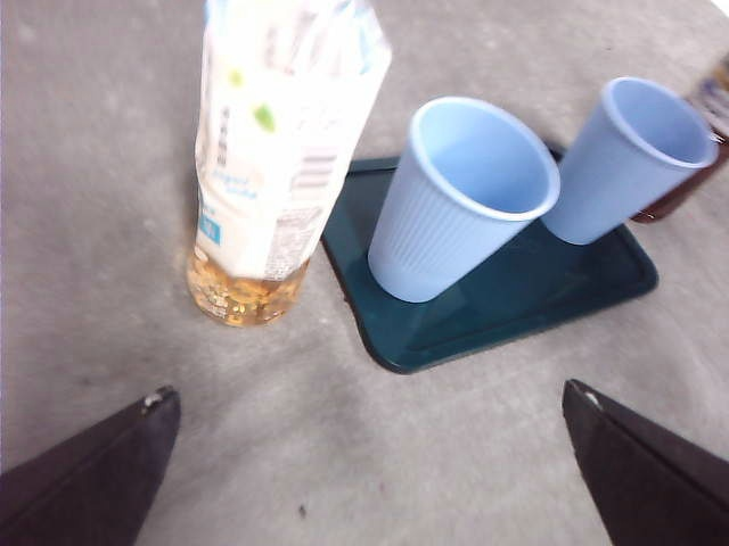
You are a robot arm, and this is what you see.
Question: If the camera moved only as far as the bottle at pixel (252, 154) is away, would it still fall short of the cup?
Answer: yes

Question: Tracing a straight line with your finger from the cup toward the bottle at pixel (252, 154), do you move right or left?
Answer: left

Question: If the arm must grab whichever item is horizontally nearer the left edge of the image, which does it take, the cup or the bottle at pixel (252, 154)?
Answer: the bottle

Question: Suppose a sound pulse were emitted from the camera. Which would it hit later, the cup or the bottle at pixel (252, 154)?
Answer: the cup

